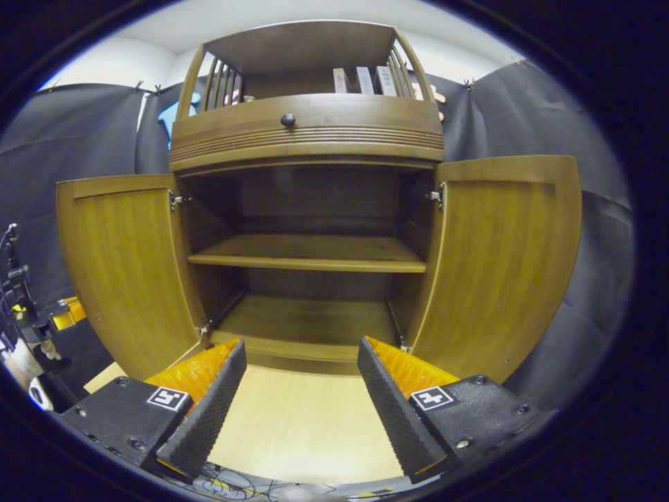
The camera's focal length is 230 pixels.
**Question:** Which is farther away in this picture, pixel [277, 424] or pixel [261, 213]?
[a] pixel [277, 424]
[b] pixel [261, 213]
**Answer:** [b]

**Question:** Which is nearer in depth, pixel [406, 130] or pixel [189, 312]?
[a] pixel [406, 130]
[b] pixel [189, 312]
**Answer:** [a]

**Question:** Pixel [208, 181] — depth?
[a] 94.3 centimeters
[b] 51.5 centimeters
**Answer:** [b]

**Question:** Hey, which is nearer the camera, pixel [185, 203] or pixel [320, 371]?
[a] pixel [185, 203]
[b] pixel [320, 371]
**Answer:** [a]

